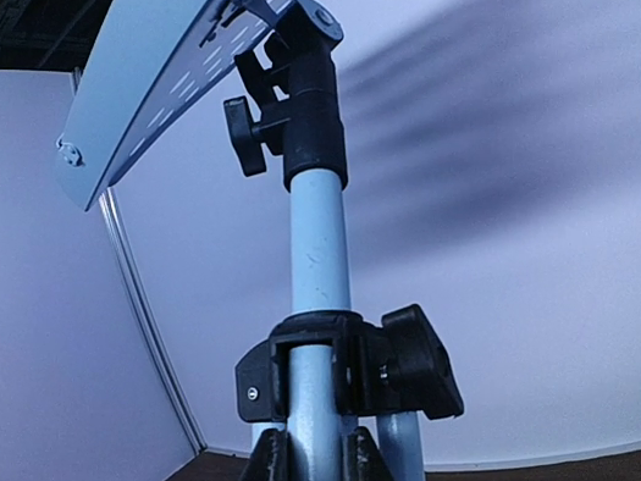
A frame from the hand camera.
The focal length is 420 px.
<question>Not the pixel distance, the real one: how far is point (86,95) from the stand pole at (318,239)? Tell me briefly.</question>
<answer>Straight-line distance, point (86,95) to the stand pole at (318,239): 14.6 cm.</answer>
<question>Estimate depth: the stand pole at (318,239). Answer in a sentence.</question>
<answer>The estimated depth of the stand pole at (318,239) from the camera is 14.0 cm.</answer>
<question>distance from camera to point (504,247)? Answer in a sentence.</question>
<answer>Point (504,247) is at a depth of 49.1 cm.</answer>
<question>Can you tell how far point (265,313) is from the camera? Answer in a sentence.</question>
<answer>Seen from the camera, point (265,313) lies at a depth of 69.5 cm.</answer>
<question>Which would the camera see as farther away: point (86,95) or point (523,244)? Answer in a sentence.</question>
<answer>As for point (86,95) and point (523,244), the farther away is point (523,244).</answer>
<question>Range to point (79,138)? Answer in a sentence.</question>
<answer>Point (79,138) has a depth from the camera of 20.2 cm.</answer>
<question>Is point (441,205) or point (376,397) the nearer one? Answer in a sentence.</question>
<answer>When point (441,205) and point (376,397) are compared by distance to the camera, the closer is point (376,397).</answer>
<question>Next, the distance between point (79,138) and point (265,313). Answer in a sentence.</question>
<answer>Going straight from point (79,138) to point (265,313) covers 52.7 cm.</answer>
